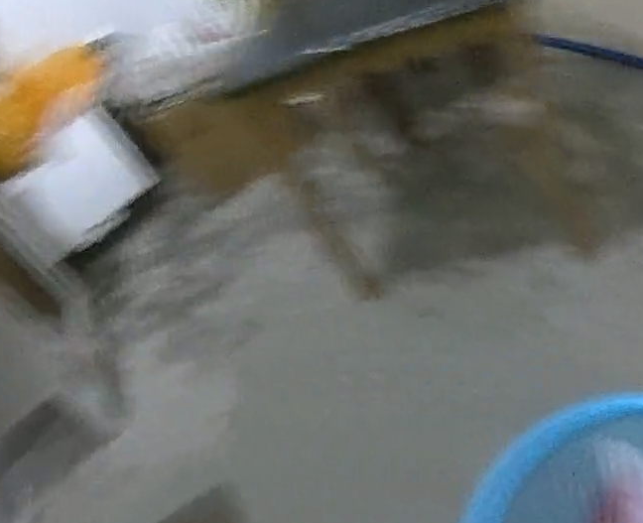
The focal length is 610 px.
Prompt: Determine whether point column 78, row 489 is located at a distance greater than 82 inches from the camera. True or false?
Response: False.

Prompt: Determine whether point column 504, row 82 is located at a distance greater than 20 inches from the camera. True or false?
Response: True.

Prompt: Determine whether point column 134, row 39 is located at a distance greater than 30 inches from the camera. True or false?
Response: True.

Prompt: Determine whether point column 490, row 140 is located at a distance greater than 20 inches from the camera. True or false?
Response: True.

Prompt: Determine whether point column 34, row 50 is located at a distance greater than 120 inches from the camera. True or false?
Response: False.

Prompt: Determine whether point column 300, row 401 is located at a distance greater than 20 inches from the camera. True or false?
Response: True.

